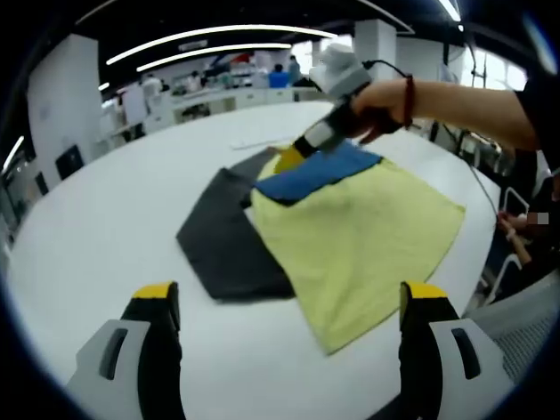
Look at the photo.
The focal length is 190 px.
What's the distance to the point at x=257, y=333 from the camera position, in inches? 5.9 inches
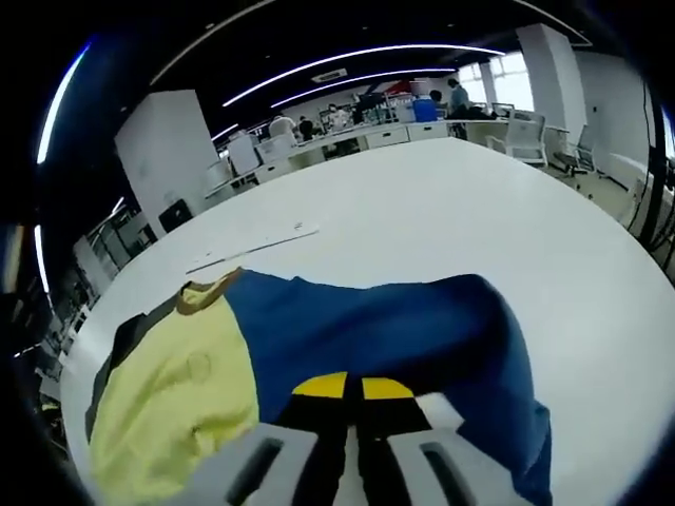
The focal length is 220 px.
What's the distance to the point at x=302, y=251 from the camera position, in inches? 10.8 inches
